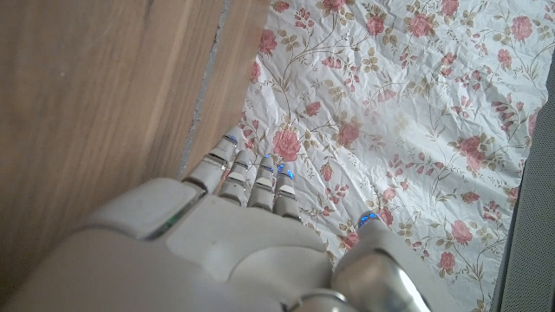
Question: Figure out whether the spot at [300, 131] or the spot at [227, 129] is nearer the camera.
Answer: The spot at [227, 129].

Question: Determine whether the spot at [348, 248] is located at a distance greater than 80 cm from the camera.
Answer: No.

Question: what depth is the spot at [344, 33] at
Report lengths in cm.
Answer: 53.0 cm.

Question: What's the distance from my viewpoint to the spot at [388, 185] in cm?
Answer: 54.8 cm.

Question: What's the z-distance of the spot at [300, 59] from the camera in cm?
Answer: 52.9 cm.

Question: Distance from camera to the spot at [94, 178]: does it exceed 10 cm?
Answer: Yes.

